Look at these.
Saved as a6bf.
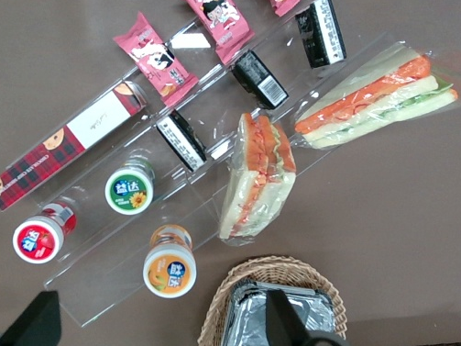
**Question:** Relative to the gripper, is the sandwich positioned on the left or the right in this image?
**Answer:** right

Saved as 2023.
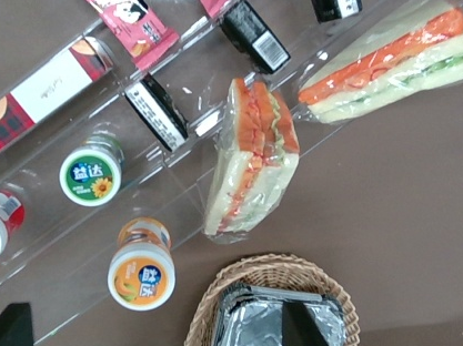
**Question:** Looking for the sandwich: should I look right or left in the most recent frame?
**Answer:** right

